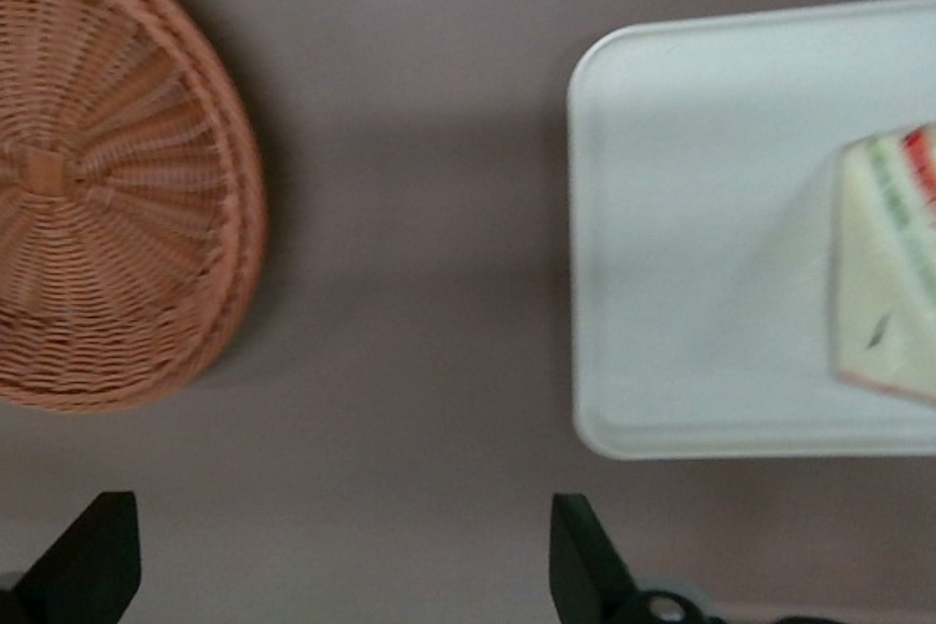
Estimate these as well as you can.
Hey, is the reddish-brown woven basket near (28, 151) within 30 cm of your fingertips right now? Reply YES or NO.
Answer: NO
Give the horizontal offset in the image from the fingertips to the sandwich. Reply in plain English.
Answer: To line the gripper up with the sandwich, it needs to move 29.6 cm right.
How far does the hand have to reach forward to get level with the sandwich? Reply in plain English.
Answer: The sandwich lies ahead of the gripper tips, along the gripper axis, by 22.7 cm.
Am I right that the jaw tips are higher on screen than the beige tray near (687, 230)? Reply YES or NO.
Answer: NO.
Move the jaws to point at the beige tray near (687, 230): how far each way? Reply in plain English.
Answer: The horizontal and vertical correction to target the beige tray is 17.8 cm right and 3.8 cm up.
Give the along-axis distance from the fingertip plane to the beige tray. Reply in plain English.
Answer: The forward offset of the beige tray from the gripper's fingertips along the gripper's pointing direction is 24.8 cm.
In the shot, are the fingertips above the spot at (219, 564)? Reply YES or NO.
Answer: YES.
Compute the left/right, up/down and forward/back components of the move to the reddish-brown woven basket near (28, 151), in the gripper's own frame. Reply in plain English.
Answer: The hand-frame displacement from the fingertips to the reddish-brown woven basket near (28, 151) is 21.4 cm left, 8.4 cm up and 28.0 cm forward.
